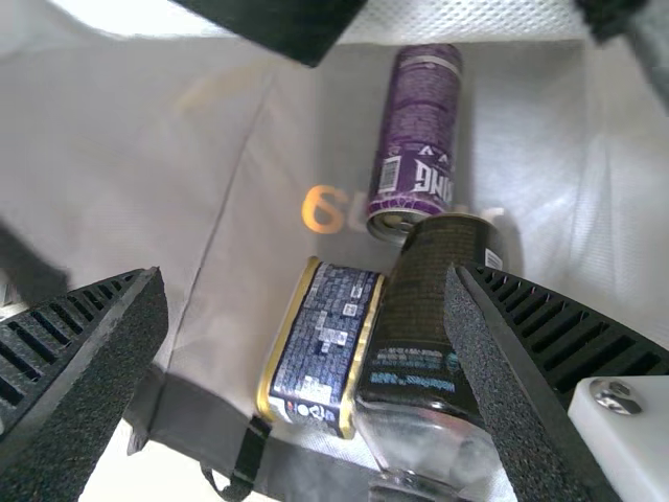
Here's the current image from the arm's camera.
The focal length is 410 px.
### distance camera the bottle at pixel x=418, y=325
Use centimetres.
The bottle at pixel x=418, y=325 sits about 20.8 centimetres away.

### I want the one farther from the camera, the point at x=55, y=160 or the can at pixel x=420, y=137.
That's the point at x=55, y=160.

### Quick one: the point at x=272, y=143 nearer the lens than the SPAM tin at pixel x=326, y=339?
no

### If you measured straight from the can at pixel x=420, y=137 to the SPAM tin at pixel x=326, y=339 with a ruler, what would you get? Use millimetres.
~142 millimetres

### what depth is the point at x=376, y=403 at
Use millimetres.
Depth: 200 millimetres.

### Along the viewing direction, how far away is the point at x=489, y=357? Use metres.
0.085 metres or so.

